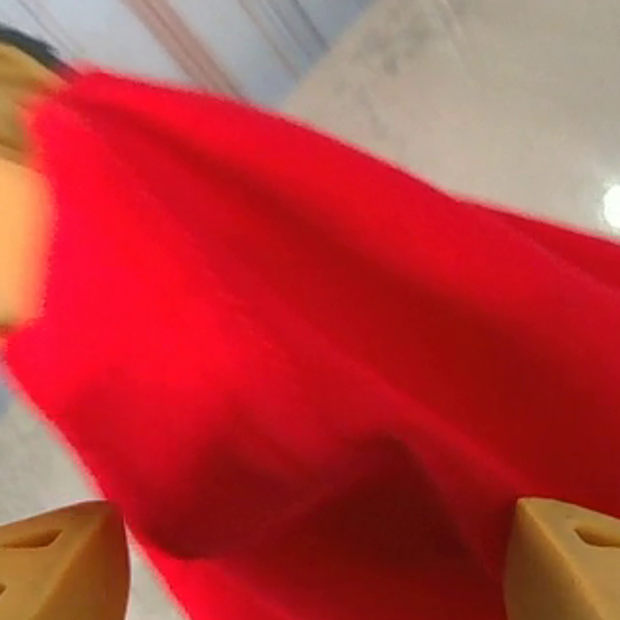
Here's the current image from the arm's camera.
Please give the three-axis offset from the jaws to the red cloth at (x=472, y=364). Use inches. Use signs: + is right and up and forward.
Answer: (+0.8, +0.7, +0.5)
